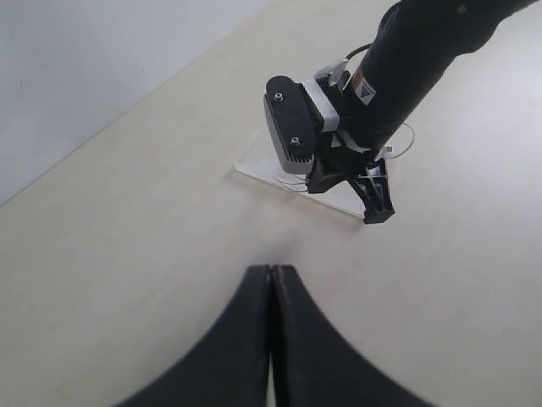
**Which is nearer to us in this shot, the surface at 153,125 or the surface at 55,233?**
Between the surface at 153,125 and the surface at 55,233, the lens is nearest to the surface at 55,233.

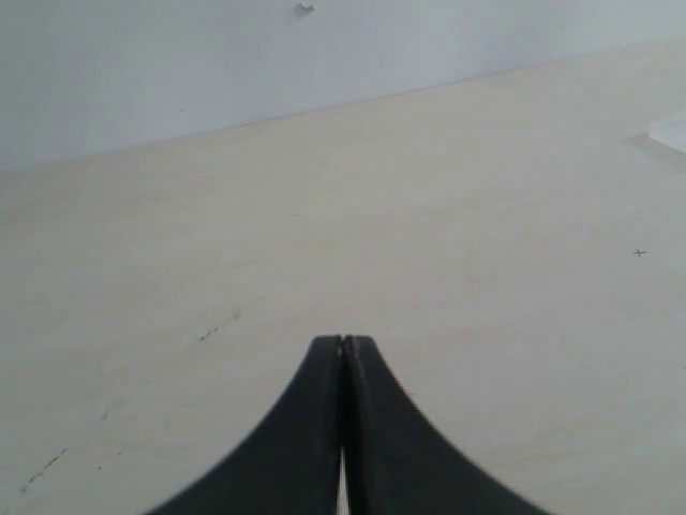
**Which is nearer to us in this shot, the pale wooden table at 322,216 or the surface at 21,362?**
Between the pale wooden table at 322,216 and the surface at 21,362, the lens is nearest to the surface at 21,362.

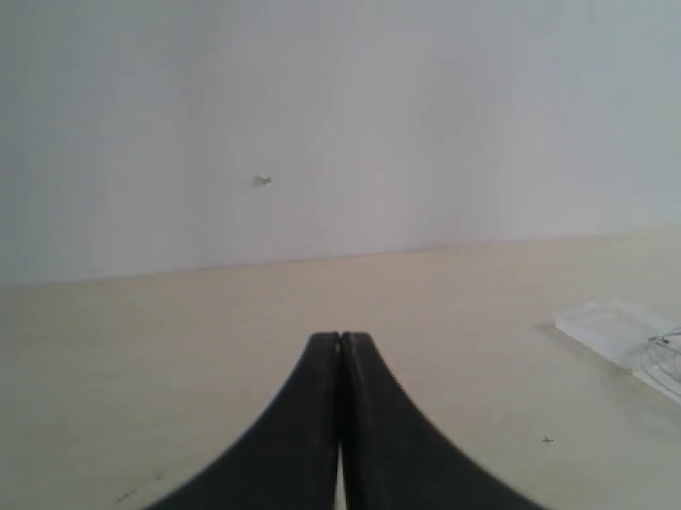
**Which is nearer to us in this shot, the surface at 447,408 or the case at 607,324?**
Between the surface at 447,408 and the case at 607,324, the lens is nearest to the surface at 447,408.

